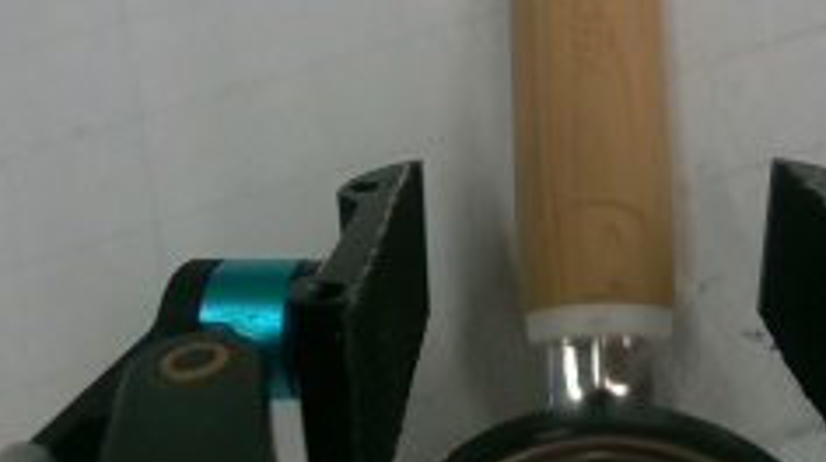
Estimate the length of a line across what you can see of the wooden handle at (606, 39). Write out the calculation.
Actual size: about 2.3 cm
Edges: (514, 42), (664, 38)
Size in the image = sqrt((664 - 514)^2 + (42 - 38)^2) = 150 px
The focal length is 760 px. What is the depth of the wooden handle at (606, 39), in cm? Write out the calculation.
Depth = focal length * actual size / size in the image = 760 * 2.3 / 150 = 11.7 cm
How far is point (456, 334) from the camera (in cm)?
11.6
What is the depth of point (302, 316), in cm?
6.9
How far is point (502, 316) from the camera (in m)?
0.117
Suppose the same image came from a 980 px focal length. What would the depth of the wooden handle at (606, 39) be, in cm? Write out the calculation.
Depth = focal length * actual size / size in the image = 980 * 2.3 / 150 = 15.0 cm
